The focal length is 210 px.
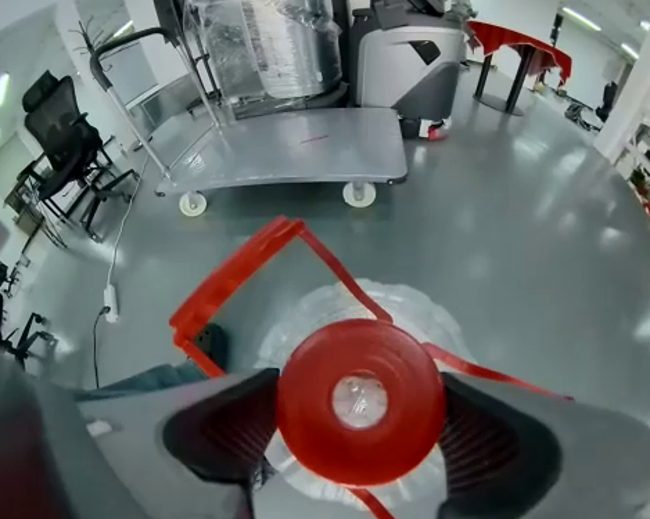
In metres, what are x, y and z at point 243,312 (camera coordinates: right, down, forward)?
(-0.270, 0.170, 0.664)

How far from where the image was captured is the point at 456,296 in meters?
0.569

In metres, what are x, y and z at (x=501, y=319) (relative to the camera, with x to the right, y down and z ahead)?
(0.541, 0.184, 0.503)

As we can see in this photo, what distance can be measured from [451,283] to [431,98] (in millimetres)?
936

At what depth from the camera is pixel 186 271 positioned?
30.71 inches

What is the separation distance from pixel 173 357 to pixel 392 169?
3.150 feet

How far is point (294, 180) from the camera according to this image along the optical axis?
69.7 centimetres

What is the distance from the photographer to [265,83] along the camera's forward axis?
3.176 feet

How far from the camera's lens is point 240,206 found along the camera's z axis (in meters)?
0.927

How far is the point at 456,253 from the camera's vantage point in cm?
64.7

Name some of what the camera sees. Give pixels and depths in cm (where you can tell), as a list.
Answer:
- red cap (362,400)
- cart (297,147): 79.4 cm

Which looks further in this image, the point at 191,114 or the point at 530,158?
the point at 191,114

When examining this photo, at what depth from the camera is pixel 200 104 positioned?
2215mm

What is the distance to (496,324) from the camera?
49.8cm

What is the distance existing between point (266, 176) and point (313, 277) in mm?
391

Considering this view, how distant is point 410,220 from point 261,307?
2.035ft

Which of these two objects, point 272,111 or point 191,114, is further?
point 191,114
